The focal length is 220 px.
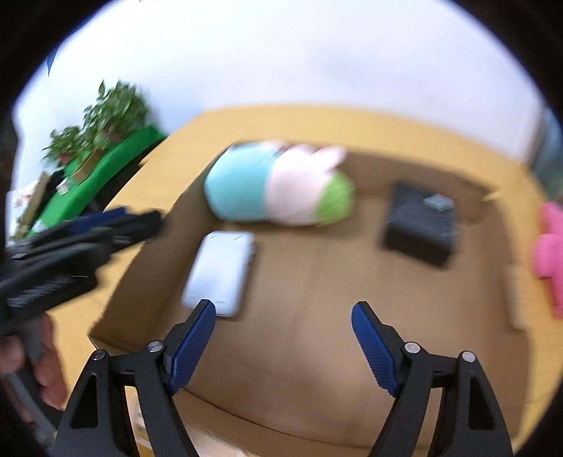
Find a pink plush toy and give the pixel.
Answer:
(551, 253)

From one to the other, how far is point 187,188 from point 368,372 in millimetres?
309

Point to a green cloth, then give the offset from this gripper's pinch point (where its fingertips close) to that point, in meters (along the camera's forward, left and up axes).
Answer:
(106, 169), offset (0.566, 0.807, 0.375)

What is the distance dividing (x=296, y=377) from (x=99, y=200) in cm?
115.6

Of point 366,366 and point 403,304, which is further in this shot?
point 403,304

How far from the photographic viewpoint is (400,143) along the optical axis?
0.449 metres

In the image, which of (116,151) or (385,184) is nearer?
(385,184)

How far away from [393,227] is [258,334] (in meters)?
0.199

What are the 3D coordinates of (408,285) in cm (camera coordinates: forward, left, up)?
(23.1, -15.4, -5.2)

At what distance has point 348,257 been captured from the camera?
267 mm

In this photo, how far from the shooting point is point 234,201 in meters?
0.272

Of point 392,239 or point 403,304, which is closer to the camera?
point 403,304

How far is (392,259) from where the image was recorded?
0.836 ft

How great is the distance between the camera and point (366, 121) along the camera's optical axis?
53.9cm

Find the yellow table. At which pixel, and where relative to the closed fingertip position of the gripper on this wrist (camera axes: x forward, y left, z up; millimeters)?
[317, 120], offset (428, -100, 401)

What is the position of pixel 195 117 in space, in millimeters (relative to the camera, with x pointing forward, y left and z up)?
(744, 369, 530)

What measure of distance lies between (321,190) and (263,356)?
197 mm

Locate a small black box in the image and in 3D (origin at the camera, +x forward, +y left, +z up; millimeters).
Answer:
(419, 225), at (225, -165, 22)

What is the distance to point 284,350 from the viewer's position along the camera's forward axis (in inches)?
8.17

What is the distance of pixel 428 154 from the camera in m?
0.417

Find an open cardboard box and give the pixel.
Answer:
(141, 267)

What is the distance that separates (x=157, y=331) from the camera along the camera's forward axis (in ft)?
0.755
